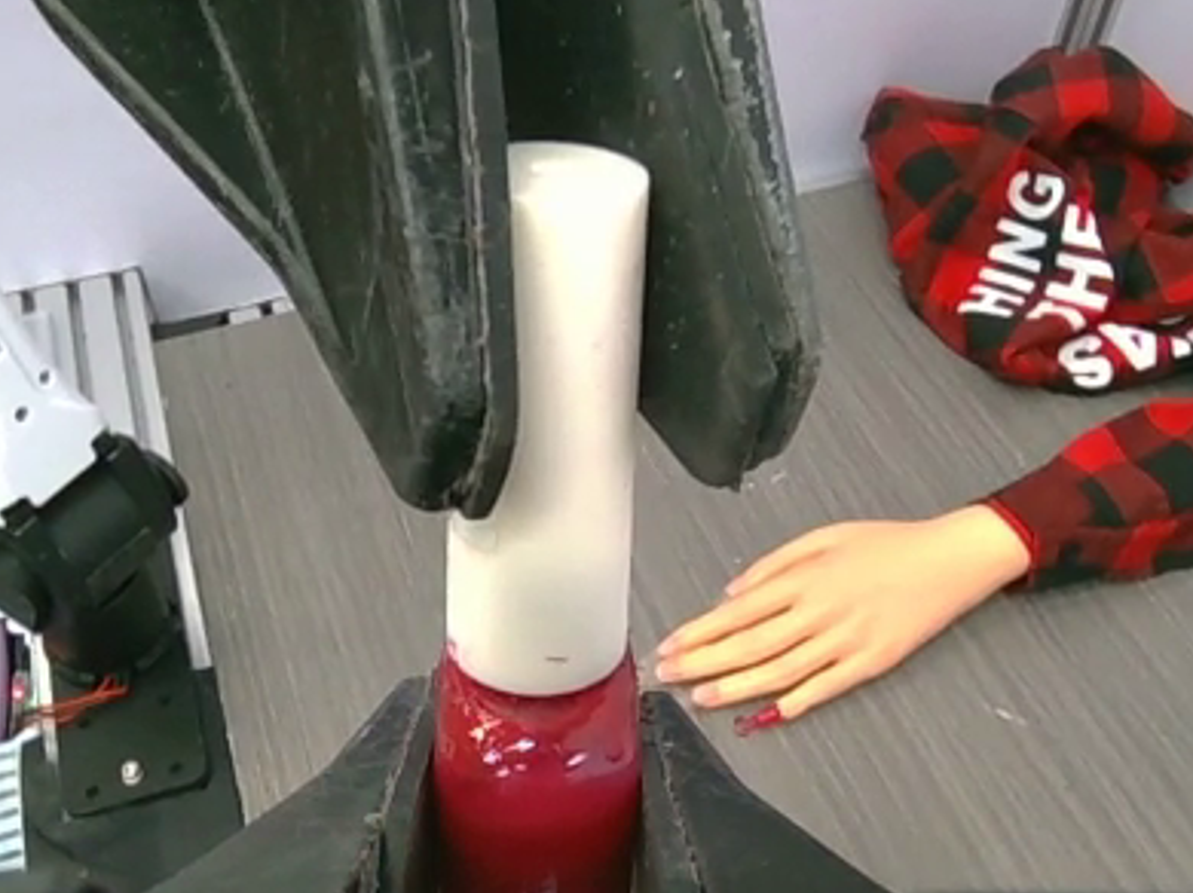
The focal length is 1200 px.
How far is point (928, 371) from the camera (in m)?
0.75
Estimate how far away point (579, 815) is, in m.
0.11
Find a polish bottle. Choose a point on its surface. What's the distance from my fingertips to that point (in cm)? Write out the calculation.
Where the fingertips would meet: at (544, 712), depth ≈ 14.9 cm
Polish bottle: at (539, 753), depth ≈ 10.5 cm
Ahead = object depth - fingertip depth = 10.5 - 14.9 = -4.4 cm
Right of the fingertips ≈ 0.0 cm
Down from the fingertips ≈ -0.2 cm
Total distance = √(ahead² + right² + down²) = √((-4.4)² + 0.0² + (-0.2)²) = 4.4 cm
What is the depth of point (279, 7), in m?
0.10
